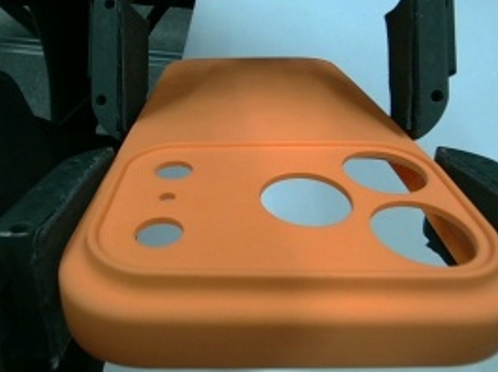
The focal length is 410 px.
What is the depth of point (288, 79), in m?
0.135
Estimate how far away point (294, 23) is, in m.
0.412
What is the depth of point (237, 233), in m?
0.065
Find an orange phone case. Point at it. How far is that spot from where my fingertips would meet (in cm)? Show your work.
Where the fingertips would meet: at (270, 169), depth ≈ 11.2 cm
Orange phone case: at (264, 292), depth ≈ 5.7 cm
Forward = object depth - fingertip depth = 5.7 - 11.2 = -5.5 cm
Right of the fingertips ≈ -0.5 cm
Down from the fingertips ≈ 1.4 cm
Distance = √(forward² + right² + down²) = √((-5.5)² + (-0.5)² + 1.4²) = 5.7 cm
